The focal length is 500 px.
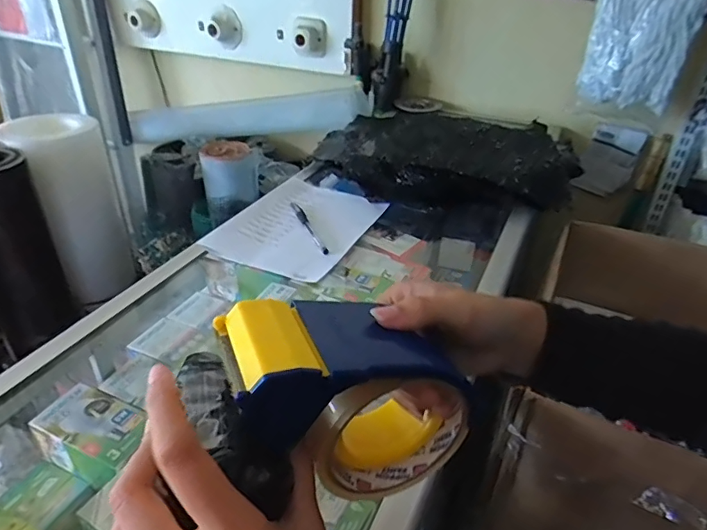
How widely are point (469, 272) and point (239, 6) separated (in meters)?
1.01

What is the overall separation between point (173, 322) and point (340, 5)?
36.49 inches

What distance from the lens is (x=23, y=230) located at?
1.19 meters

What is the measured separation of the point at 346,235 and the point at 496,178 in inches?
10.04

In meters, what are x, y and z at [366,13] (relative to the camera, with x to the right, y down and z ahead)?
(0.032, -0.632, 1.263)

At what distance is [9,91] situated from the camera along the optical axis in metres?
1.74

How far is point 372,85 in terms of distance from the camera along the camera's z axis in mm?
1267

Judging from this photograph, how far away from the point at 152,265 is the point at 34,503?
0.56m

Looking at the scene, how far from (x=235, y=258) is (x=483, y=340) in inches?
16.36

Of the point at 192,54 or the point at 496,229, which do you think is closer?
the point at 496,229

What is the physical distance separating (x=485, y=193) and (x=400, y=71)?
653 mm

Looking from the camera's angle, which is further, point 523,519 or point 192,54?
point 192,54

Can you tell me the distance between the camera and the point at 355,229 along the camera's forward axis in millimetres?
716

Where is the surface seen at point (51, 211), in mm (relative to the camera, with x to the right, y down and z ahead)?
(-730, -129, 1217)

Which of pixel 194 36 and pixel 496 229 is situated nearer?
pixel 496 229

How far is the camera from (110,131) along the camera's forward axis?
167.6cm

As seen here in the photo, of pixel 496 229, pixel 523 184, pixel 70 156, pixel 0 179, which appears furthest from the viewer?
pixel 70 156

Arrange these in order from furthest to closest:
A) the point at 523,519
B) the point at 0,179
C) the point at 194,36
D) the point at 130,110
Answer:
the point at 130,110 → the point at 194,36 → the point at 0,179 → the point at 523,519

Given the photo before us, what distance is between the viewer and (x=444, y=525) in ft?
4.24

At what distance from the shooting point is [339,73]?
1305 mm

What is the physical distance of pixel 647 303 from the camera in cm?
88.6

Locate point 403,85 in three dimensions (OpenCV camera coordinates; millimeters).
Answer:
(132, -471, 1320)

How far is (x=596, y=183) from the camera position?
49.38 inches
